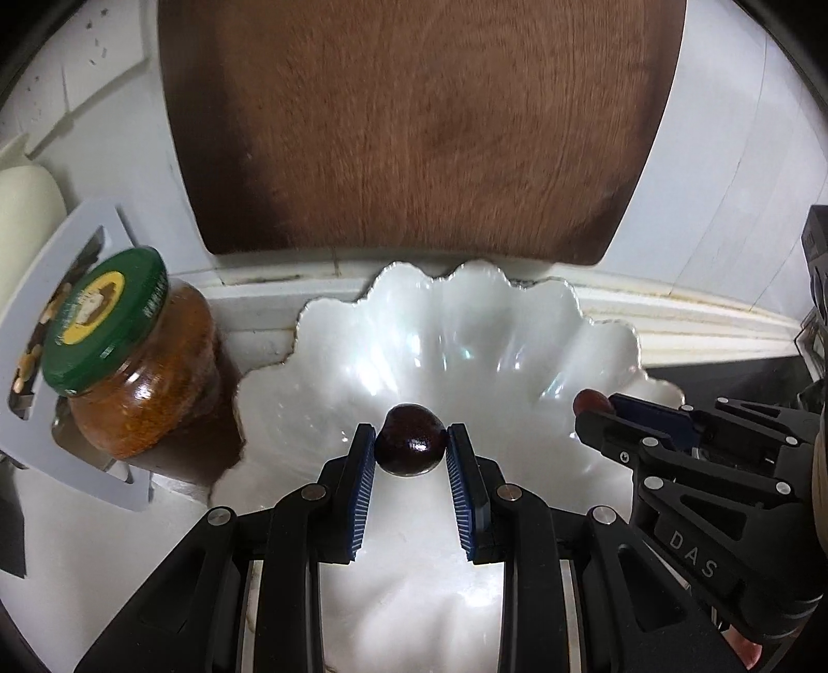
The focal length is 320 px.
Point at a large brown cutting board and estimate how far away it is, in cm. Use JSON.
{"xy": [414, 125], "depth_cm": 12.2}
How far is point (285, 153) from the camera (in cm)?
12.8
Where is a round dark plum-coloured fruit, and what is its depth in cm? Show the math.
Location: (410, 440)
Edges: (397, 476), (426, 408)
Size in pixels = √((426 − 397)² + (476 − 408)²) = 74 px
Real size ≈ 2.8 cm
Distance from the camera = focal length × real size / size in pixels = 320 × 2.8 / 74 = 12.1 cm
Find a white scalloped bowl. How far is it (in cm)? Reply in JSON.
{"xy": [466, 337], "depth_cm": 23.5}
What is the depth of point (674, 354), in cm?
27.1
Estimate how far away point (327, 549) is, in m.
0.060
